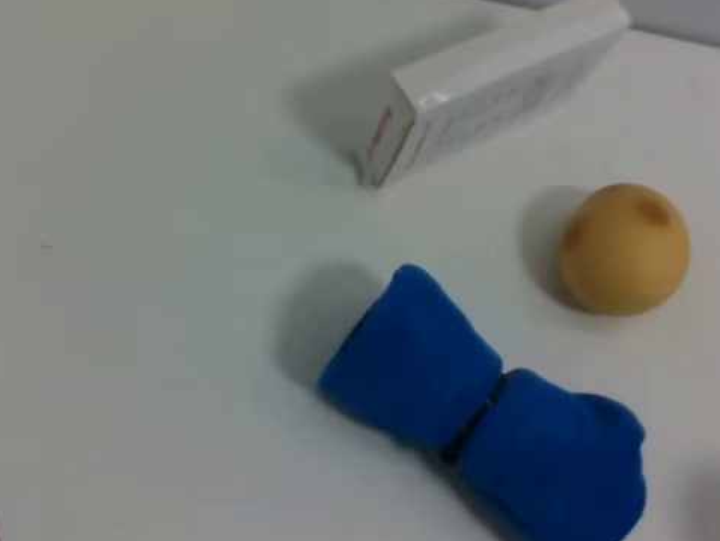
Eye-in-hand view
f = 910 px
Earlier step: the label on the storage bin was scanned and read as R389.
(1) At what distance from the camera does the tan egg at (624, 247) appear?
Solution: 0.450 metres
(2) What's the camera's distance to the white box at (496, 83)?
Solution: 0.445 metres
(3) Tell me how far into the scene the surface at (567, 98) sits, measured from the camera.
Solution: 0.535 metres
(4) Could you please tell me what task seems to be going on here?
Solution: Possibly picking up or sorting objects.
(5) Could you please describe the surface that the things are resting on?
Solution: They are resting on a plain, pale, smooth surface.
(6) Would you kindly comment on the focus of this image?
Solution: Soft and slightly blurry.
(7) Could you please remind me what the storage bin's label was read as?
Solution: The storage bin's label was read as R389.
(8) please estimate depth for the surface at (562, 134)
Solution: 0.542 metres
